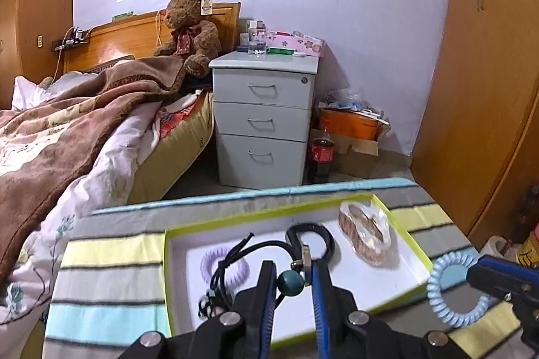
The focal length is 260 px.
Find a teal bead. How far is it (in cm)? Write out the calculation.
Pixel: (290, 280)
Opposite edges: (291, 269), (291, 296)
Size in the image = 296 − 269 = 27 px
Real size ≈ 1.3 cm
Depth = focal length × real size / size in the image = 260 × 1.3 / 27 = 12.5 cm
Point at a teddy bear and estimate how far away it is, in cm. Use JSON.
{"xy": [195, 43], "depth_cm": 89.1}
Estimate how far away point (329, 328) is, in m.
0.077
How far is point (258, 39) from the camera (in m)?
1.032
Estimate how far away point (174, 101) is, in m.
0.906
